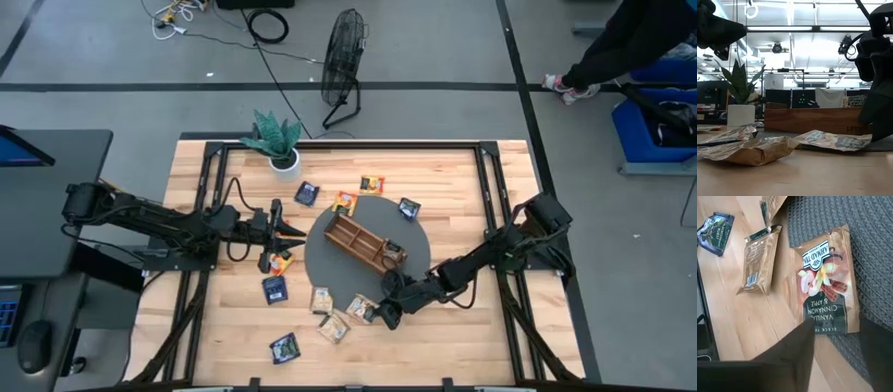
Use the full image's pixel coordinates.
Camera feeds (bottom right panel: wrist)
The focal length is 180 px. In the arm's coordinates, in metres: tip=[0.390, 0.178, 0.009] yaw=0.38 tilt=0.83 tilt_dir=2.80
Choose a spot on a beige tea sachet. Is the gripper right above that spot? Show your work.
Beige tea sachet: at (828, 283)
Going straight down, the gripper lands at: (839, 325)
Offset right in the picture ≈ -0.005 m
Offset up in the picture ≈ 0.027 m
Picture right, in the arm's axes = (cos(yaw), sin(yaw)) = (cos(0.38), sin(0.38)) = (0.929, 0.371)
Picture up, in the arm's axes = (-sin(yaw), cos(yaw)) = (-0.371, 0.929)
Move = offset right × picture right + offset up × picture up = -0.005 × (0.929, 0.371) + 0.027 × (-0.371, 0.929) = (-0.015, 0.023) m
Goal = tip + move = (0.390, 0.178) + (-0.015, 0.023) = (0.375, 0.201) m
Length of the move = √((-0.015)² + 0.023²) = 0.027 m
Lined up (within 0.02 m)? 0.027 ≥ 0.02, so no
